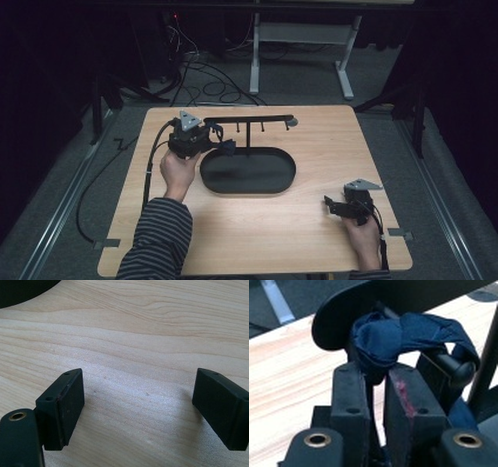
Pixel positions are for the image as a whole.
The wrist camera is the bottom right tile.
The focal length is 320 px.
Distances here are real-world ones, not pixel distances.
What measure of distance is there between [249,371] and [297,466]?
12.46 inches

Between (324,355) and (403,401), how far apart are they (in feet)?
0.959

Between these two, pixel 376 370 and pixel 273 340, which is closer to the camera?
pixel 376 370

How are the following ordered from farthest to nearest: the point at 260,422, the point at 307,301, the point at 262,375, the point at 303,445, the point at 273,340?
the point at 307,301 > the point at 273,340 > the point at 262,375 > the point at 260,422 > the point at 303,445

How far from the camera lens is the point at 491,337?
7.99 inches

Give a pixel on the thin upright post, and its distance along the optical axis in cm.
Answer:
(495, 339), 20.2 cm

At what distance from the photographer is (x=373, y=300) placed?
3.74 inches

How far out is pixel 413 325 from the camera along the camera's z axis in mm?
96

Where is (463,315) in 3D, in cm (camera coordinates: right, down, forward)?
(10.6, -7.0, 40.2)

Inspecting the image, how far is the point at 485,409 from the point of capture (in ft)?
0.990

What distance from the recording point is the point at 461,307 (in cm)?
41.2

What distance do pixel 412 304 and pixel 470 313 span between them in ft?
0.998

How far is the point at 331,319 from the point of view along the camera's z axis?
0.104 meters

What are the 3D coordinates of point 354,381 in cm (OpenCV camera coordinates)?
(-0.6, 0.2, 9.1)

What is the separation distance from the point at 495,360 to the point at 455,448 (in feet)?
0.522

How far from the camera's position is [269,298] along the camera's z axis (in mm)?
1491

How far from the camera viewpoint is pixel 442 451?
7.1 centimetres

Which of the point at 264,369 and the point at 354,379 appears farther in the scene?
the point at 264,369
